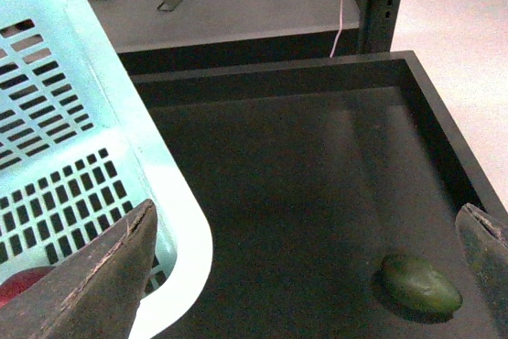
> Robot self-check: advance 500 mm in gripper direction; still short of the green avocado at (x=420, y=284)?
No
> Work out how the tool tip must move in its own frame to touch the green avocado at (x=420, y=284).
0.163 m to the right, 0.302 m down, 0.208 m forward
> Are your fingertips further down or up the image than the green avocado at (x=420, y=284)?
Up
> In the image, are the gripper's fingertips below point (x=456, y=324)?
No
